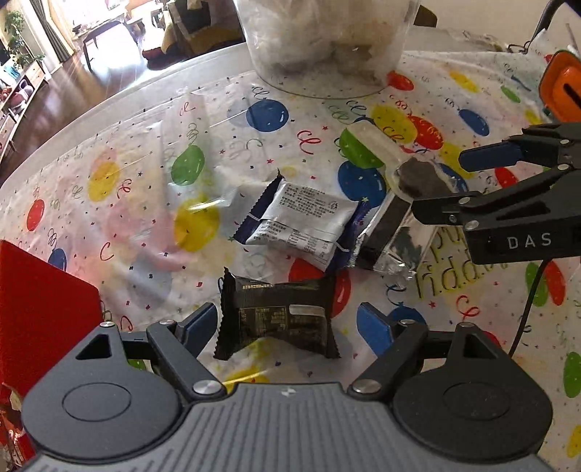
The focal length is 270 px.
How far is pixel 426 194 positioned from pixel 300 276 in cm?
11.1

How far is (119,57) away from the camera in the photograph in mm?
2001

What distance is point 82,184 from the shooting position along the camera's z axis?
243mm

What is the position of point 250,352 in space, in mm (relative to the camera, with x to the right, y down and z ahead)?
(-24, 73, 169)

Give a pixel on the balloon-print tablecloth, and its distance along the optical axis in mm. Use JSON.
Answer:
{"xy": [153, 153], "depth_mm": 249}

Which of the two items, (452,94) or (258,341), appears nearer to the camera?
(258,341)

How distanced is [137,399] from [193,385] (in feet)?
0.051

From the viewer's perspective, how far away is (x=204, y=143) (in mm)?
248

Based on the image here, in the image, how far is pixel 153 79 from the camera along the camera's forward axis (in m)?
0.318

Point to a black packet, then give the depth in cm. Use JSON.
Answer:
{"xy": [278, 316], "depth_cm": 14.6}

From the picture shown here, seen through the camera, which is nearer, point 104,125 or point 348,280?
point 348,280

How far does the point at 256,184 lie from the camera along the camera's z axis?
22.2cm

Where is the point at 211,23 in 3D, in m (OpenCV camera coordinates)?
(-0.443, -1.283, 1.170)

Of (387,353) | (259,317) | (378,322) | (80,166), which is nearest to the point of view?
(387,353)

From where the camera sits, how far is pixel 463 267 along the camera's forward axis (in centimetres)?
18.4

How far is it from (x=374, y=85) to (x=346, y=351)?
0.282 metres

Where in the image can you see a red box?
[44, 312]

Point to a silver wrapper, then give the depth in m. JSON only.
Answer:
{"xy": [394, 240], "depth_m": 0.178}

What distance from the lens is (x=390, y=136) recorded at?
0.240m

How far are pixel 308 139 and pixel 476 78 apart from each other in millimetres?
331

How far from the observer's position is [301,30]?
214mm
